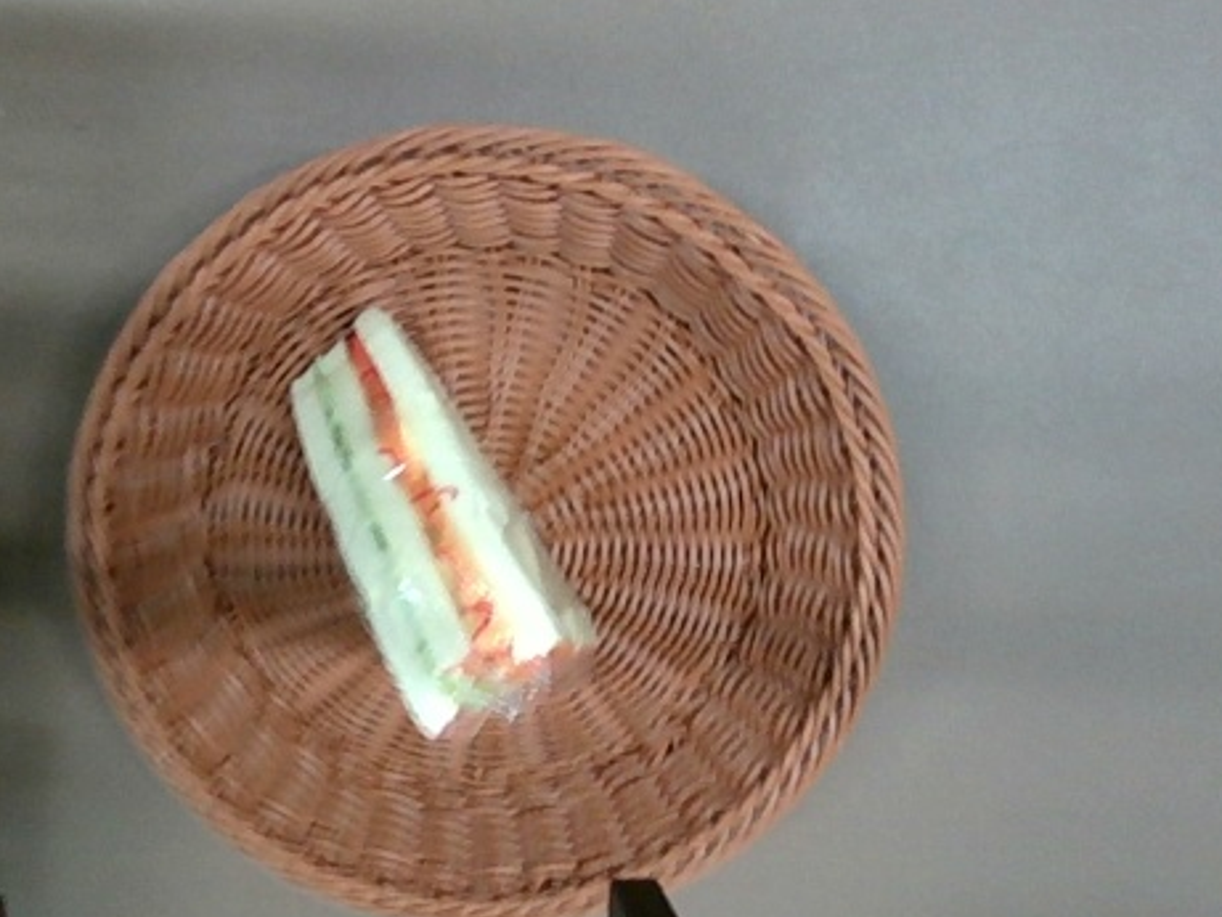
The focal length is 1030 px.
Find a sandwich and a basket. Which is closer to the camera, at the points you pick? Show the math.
Sandwich: at (430, 523), depth ≈ 31.6 cm
Basket: at (775, 335), depth ≈ 34.7 cm
Comparison: 31.6 < 34.7
Answer: sandwich
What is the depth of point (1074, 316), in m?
0.385
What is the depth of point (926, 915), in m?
0.453
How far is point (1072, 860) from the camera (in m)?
0.444
